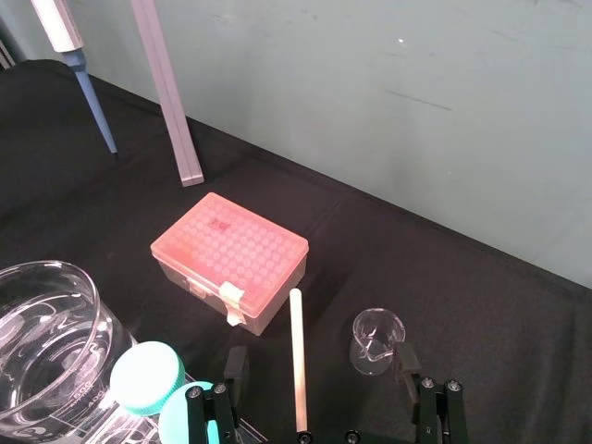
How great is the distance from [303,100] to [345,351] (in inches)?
22.80

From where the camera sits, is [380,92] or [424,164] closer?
[380,92]

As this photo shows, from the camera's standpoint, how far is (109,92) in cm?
58.0

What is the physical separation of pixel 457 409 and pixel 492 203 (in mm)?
620

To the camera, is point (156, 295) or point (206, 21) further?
point (206, 21)

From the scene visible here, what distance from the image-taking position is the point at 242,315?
299 mm

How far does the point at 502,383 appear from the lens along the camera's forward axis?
301 mm

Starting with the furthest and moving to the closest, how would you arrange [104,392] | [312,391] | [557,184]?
[557,184] > [312,391] > [104,392]

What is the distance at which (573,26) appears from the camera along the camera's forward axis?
0.45 metres

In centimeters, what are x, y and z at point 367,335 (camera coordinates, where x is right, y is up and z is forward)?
(5.6, -8.9, 30.0)

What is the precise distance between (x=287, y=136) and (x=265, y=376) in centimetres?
65.4

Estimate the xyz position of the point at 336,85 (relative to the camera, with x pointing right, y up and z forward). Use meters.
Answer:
(0.069, 0.270, 0.689)

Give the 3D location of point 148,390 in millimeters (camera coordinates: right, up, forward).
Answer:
(-74, -80, 176)

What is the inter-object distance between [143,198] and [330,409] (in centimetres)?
31.0

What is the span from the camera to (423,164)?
701 mm

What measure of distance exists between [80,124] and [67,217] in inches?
7.36

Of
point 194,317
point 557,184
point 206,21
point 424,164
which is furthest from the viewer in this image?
point 206,21

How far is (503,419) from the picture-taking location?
284mm

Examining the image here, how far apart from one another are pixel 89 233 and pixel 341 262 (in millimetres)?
275

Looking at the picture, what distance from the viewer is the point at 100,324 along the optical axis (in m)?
0.21

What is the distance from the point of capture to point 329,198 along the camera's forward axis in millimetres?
435

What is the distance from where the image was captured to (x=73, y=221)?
406 mm

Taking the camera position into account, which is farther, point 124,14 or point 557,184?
point 124,14
